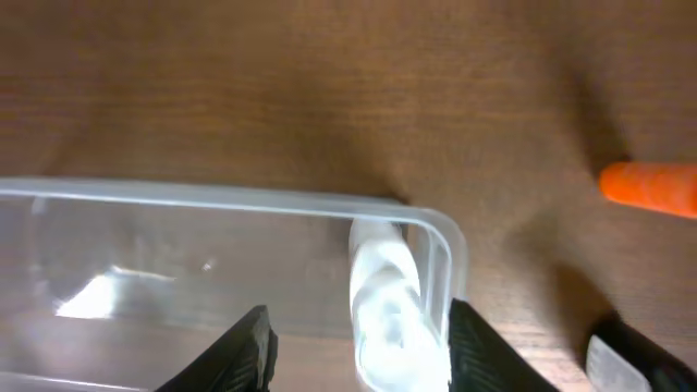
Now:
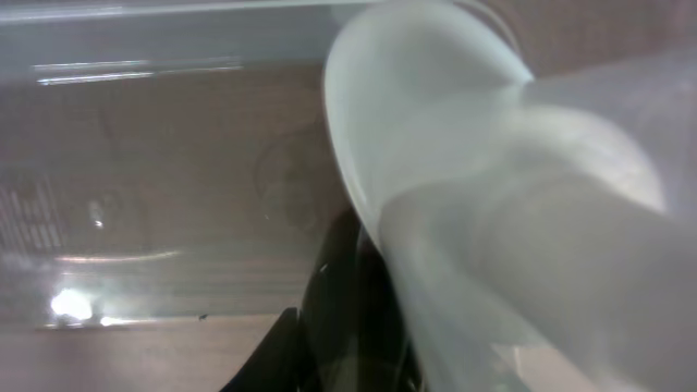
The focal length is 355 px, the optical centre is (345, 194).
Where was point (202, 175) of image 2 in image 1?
[274, 250]
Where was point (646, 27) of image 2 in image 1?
[531, 204]
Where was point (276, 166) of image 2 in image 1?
[318, 251]
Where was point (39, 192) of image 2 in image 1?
[179, 247]
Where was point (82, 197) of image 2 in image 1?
[202, 253]
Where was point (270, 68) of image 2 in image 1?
[323, 198]
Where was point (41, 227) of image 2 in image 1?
[176, 266]
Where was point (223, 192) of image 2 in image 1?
[285, 261]
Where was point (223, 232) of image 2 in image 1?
[281, 284]
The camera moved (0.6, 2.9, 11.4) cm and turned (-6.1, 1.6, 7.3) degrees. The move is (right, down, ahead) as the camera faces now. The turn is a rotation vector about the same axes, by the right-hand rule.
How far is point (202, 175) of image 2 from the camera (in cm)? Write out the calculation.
In image 1: (274, 250)
Lens distortion: small
With the camera's turn undone = (274, 250) rotated by (6.1, -1.6, -7.3) degrees = (270, 221)
Disparity in x = 270 - 202 = 68 px
Pixels from centre = 270 - 345 = -75 px
Depth = (focal length · move right - pixels from centre · move ahead) / disparity = (355 · 0.6 - (-75) · 11.4) / 68 = (213 - (-855)) / 68 = 1068 / 68 = 15.7 cm
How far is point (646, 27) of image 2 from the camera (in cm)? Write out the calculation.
In image 1: (531, 204)
Lens distortion: small
With the camera's turn undone = (531, 204) rotated by (6.1, -1.6, -7.3) degrees = (517, 143)
Disparity in x = 517 - 646 = -129 px
Pixels from centre = 517 - 345 = 172 px
Depth = (focal length · move right - pixels from centre · move ahead) / disparity = (355 · 0.6 - 172 · 11.4) / (-129) = (213 - 1960.8) / (-129) = -1747.8 / (-129) = 13.5 cm
